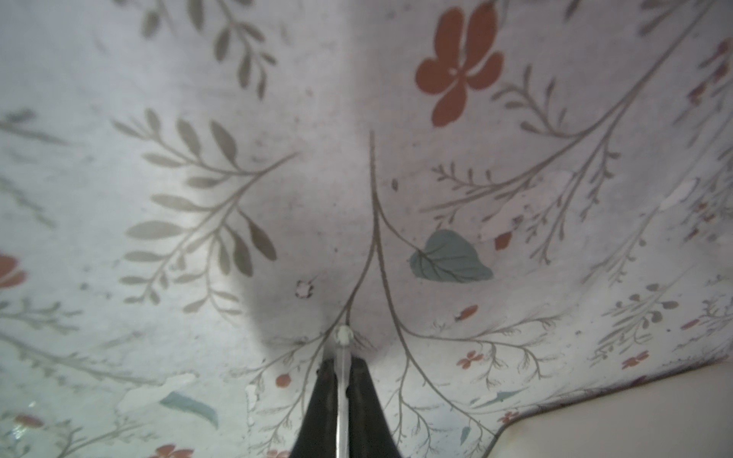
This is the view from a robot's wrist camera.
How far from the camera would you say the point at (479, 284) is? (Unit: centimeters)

~8.7 centimeters

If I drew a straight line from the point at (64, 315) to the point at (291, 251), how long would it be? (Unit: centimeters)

~5.7 centimeters

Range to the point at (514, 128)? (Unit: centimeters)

~6.0 centimeters

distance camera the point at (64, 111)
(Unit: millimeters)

~43 millimeters

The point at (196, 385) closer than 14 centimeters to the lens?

yes

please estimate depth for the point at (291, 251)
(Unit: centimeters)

~6.6 centimeters

